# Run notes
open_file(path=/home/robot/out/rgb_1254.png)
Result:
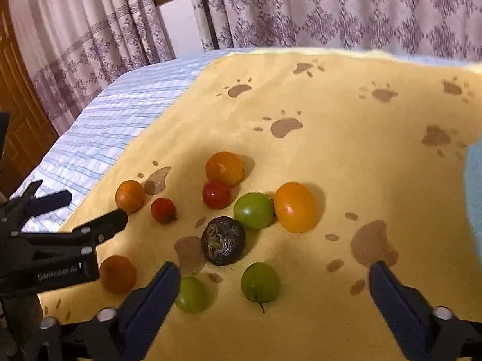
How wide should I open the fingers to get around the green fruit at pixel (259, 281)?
3.0 cm.
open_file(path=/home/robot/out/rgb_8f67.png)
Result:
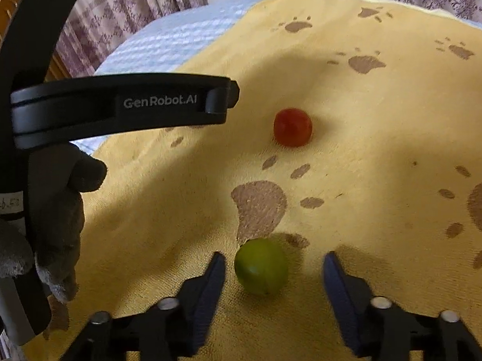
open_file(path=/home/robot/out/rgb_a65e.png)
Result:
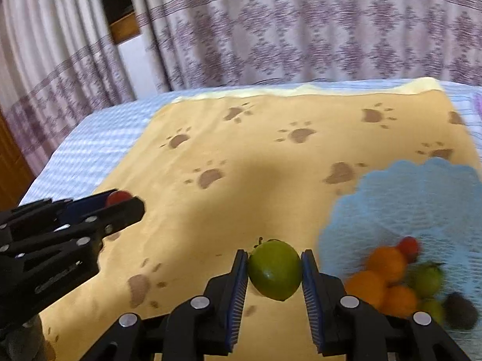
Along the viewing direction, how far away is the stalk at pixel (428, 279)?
16.1 cm.
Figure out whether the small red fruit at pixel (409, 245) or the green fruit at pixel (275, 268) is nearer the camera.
The green fruit.
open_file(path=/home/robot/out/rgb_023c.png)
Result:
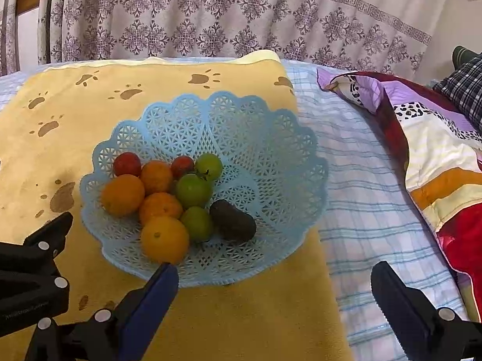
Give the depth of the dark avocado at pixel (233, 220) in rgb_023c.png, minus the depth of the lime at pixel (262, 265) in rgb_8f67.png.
6.6 cm.
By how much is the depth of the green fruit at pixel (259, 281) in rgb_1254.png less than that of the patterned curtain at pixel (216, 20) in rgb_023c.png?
45.9 cm.
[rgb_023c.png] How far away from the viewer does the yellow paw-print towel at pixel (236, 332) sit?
14.3 cm.
